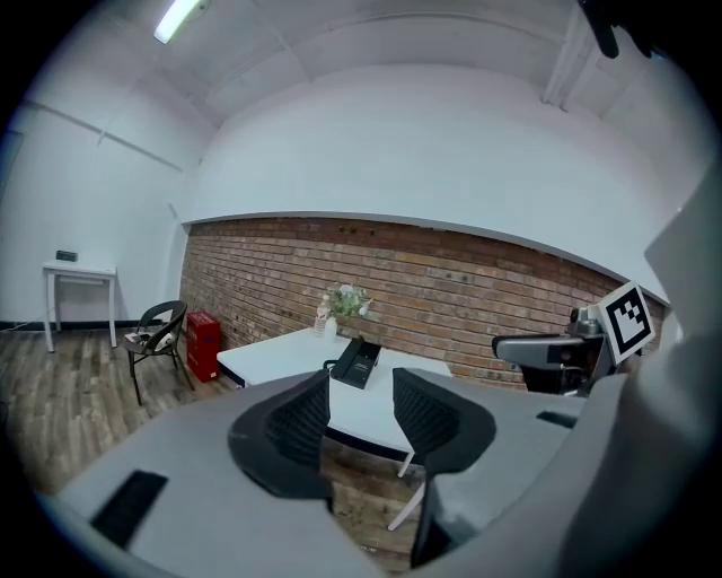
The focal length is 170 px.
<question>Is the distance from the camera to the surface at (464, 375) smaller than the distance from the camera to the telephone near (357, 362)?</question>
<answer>no</answer>
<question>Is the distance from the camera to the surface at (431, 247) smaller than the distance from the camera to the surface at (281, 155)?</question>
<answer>yes</answer>
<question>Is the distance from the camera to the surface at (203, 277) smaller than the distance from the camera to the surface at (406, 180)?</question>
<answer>no</answer>
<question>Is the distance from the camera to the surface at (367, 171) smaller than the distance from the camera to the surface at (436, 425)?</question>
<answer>no</answer>
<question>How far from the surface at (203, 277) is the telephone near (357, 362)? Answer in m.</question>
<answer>1.979 m</answer>
